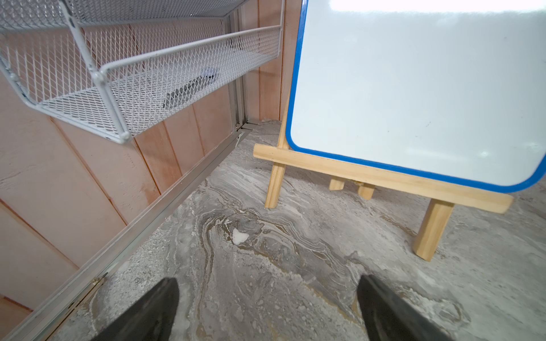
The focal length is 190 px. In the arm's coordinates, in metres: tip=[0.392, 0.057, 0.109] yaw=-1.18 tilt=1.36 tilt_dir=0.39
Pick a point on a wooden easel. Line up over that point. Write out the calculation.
Wooden easel: pixel (446, 194)
Going straight down, the gripper lands at: (268, 340)
Offset right in the image: about 0.151 m
Offset up in the image: about 0.072 m
Image right, in the arm's axes = (cos(yaw), sin(yaw)) = (cos(-1.18), sin(-1.18)) = (0.381, -0.925)
Image up, in the arm's axes = (-sin(yaw), cos(yaw)) = (0.925, 0.381)
Move = offset right * image right + offset up * image up = 0.151 * (0.381, -0.925) + 0.072 * (0.925, 0.381) = (0.124, -0.112) m
Target = tip + move = (0.392, 0.057) + (0.124, -0.112) = (0.516, -0.055) m
Distance to move = sqrt(0.124^2 + (-0.112)^2) = 0.167 m
Lined up to begin with (within 0.02 m)? 0.167 >= 0.02, so no
